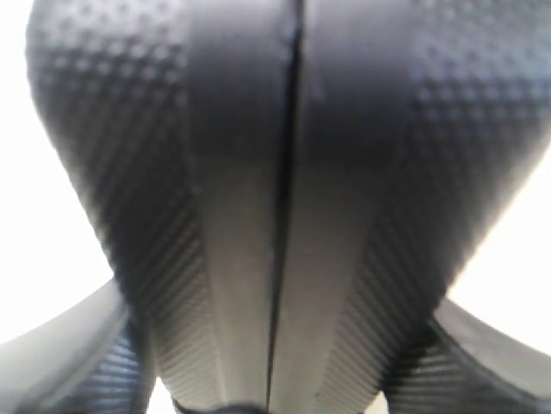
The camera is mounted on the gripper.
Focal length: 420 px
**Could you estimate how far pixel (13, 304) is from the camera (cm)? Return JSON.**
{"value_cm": 36.4}

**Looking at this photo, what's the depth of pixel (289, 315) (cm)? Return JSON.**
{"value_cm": 7.6}

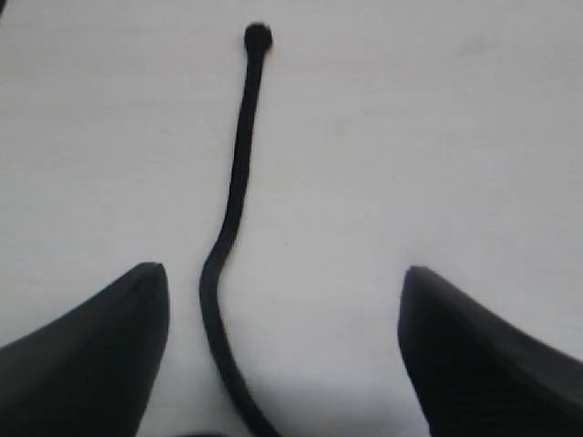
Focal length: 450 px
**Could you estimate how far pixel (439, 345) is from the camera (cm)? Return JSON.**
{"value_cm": 9.5}

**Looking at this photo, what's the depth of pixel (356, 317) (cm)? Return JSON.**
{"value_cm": 17.4}

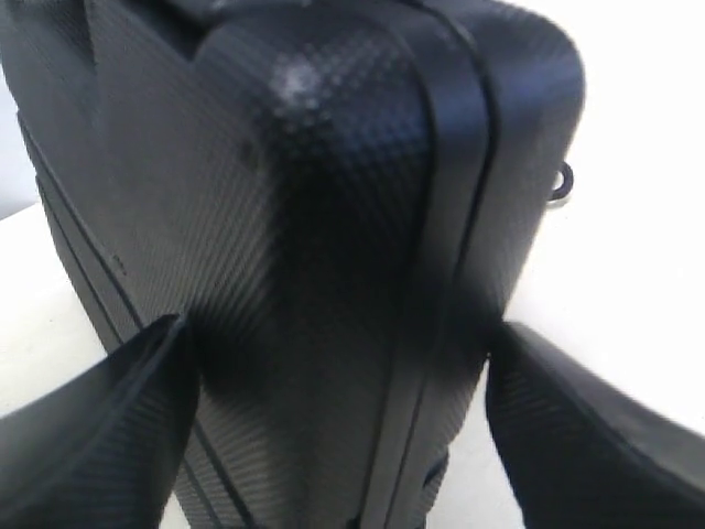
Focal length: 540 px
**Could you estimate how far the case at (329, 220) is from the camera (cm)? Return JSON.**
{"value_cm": 7.0}

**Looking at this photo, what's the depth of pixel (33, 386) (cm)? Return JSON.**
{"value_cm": 29.9}

